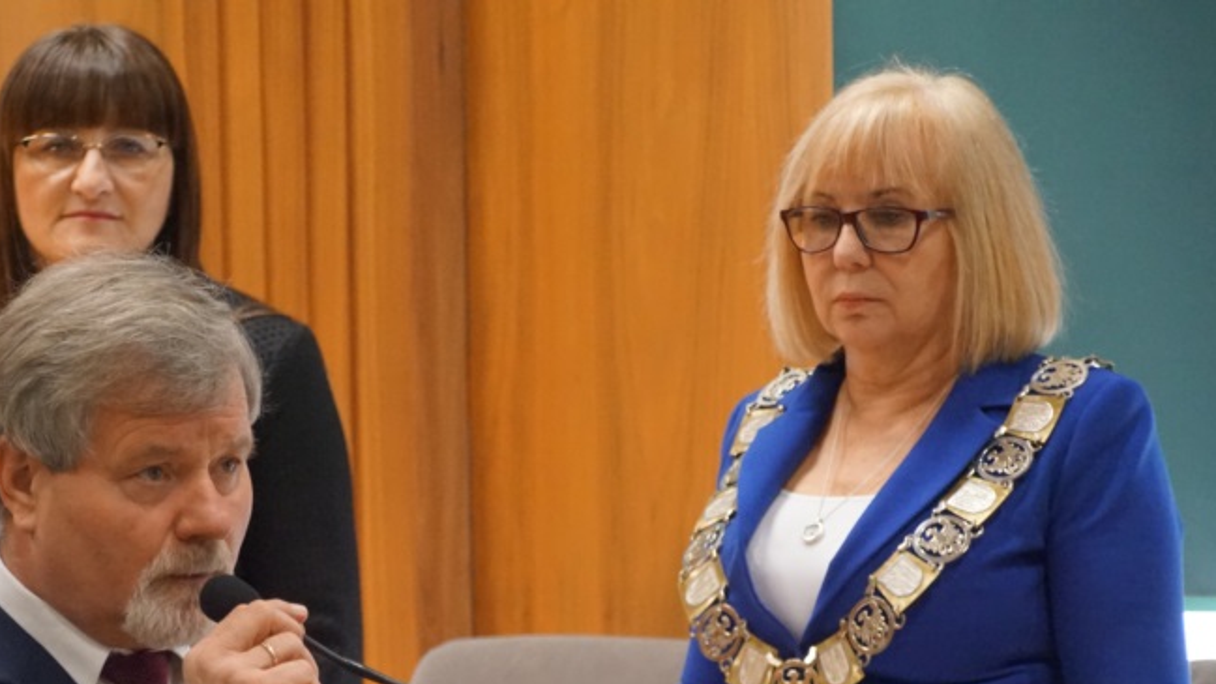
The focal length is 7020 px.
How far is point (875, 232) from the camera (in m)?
5.970
